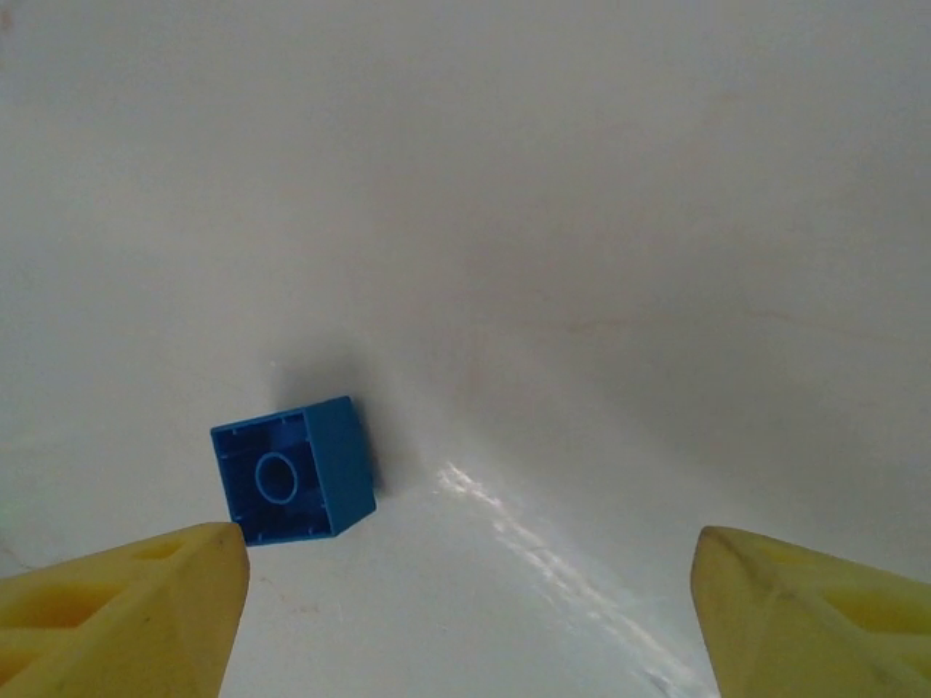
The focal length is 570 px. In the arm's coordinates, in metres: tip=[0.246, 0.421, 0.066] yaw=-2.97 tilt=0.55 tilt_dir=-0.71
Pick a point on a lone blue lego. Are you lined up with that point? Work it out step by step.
Lone blue lego: at (291, 473)
Going straight down, the gripper lands at: (541, 479)
Error right in the picture ≈ -0.060 m
Error up in the picture ≈ -0.001 m
Picture right, in the arm's axes = (cos(yaw), sin(yaw)) = (cos(-2.97), sin(-2.97)) = (-0.985, -0.171)
Picture up, in the arm's axes = (-sin(yaw), cos(yaw)) = (0.171, -0.985)
Move = error right × picture right + error up × picture up = -0.060 × (-0.985, -0.171) + (-0.001) × (0.171, -0.985) = (0.059, 0.011) m
Goal = tip + move = (0.246, 0.421) + (0.059, 0.011) = (0.305, 0.432) m
Distance to move = √(0.059² + 0.011²) = 0.060 m
Lined up (within 0.02 m)? 0.060 ≥ 0.02, so no
